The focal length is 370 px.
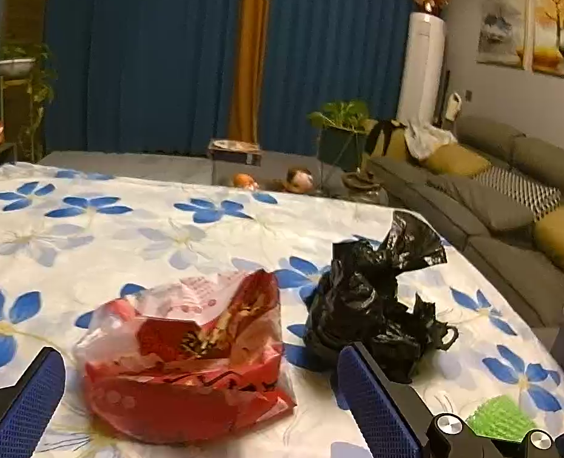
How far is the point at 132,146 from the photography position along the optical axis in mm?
3020

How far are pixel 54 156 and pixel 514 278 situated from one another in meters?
3.33

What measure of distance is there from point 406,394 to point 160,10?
3.28 meters

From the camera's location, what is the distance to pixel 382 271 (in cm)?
28.6

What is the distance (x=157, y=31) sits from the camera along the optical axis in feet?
8.73

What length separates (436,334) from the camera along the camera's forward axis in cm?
26.3

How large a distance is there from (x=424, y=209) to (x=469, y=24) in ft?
6.87

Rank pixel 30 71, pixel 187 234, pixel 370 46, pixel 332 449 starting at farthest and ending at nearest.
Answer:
1. pixel 370 46
2. pixel 30 71
3. pixel 187 234
4. pixel 332 449

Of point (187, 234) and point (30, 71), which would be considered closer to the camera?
point (187, 234)

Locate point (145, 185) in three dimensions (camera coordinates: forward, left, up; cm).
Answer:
(53.7, 20.7, 6.9)

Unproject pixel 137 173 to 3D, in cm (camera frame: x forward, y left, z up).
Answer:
(254.8, 104.3, 41.8)

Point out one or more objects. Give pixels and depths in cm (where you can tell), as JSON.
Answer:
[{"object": "green foam fruit net", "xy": [500, 414]}, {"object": "grey sofa", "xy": [530, 272]}, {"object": "crumpled black plastic bag", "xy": [370, 309], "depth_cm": 23.7}]

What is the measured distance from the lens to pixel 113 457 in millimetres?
156

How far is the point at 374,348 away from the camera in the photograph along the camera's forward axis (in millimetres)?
248

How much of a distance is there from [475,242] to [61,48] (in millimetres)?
3297

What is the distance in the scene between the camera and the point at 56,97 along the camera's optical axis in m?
2.66

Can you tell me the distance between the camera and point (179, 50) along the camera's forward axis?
109.25 inches

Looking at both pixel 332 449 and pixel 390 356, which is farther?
pixel 390 356
